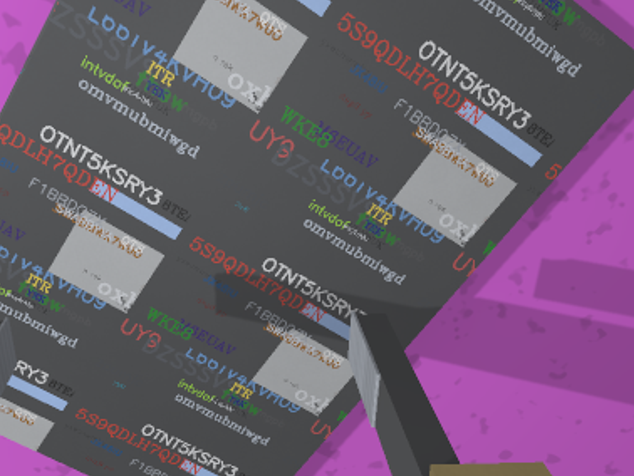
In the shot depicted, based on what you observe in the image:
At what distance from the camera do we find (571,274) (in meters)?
0.21

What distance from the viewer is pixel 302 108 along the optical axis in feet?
0.53

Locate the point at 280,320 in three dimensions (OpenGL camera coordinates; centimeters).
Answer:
(-1.1, -2.6, -18.5)

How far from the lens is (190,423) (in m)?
0.20

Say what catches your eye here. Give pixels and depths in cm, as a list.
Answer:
- book (250, 161): 16.5 cm

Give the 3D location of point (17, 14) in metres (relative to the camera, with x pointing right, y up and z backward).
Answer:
(-0.080, 0.060, -0.152)

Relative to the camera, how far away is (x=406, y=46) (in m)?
0.16

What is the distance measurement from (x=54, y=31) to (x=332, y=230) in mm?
92

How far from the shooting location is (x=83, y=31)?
0.15 m

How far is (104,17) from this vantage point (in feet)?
0.48

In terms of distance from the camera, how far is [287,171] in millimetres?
167

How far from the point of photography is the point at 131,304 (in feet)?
0.58
